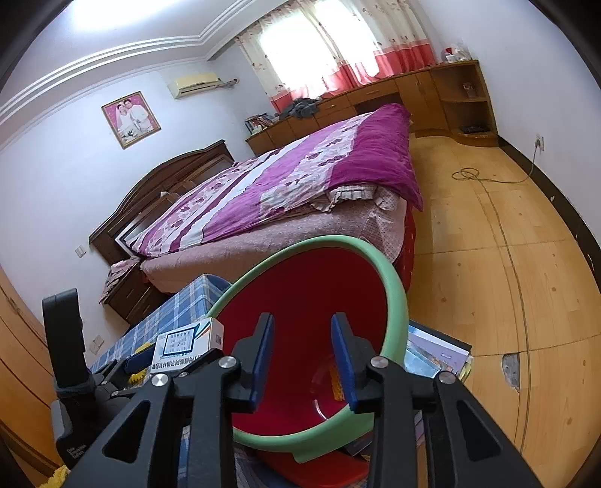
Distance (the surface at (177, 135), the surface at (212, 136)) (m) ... 0.56
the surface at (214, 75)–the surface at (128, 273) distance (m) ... 3.02
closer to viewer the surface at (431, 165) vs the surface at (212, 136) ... surface at (431, 165)
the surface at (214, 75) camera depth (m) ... 2.42
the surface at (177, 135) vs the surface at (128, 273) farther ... surface at (177, 135)
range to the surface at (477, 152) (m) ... 1.38
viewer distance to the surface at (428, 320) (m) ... 0.70
